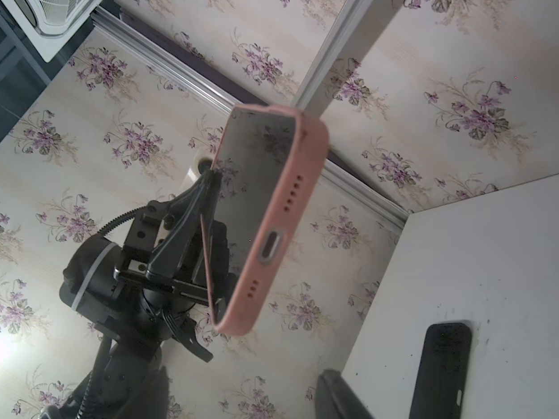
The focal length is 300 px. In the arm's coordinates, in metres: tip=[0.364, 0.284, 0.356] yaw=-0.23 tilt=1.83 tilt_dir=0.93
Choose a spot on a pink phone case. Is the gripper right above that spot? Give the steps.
Pink phone case: pixel (286, 216)
Going straight down, the gripper lands: below the image
Gap right in the image ~ 0.049 m
Gap up in the image ~ -0.008 m (as if seen from straight overhead; perspective puts the point's pixel above the landing spot)
Image right, in the arm's axes = (cos(yaw), sin(yaw)) = (cos(-0.23), sin(-0.23)) = (0.974, -0.228)
Image up, in the arm's axes = (-sin(yaw), cos(yaw)) = (0.228, 0.974)
Move = gap right * image right + gap up * image up = 0.049 * (0.974, -0.228) + (-0.008) * (0.228, 0.974) = (0.046, -0.019) m
New position = tip + move = (0.364, 0.284) + (0.046, -0.019) = (0.410, 0.265) m
Distance to move = sqrt(0.046**2 + (-0.019)**2) = 0.050 m
Lined up (within 0.02 m)? 0.050 >= 0.02, so no
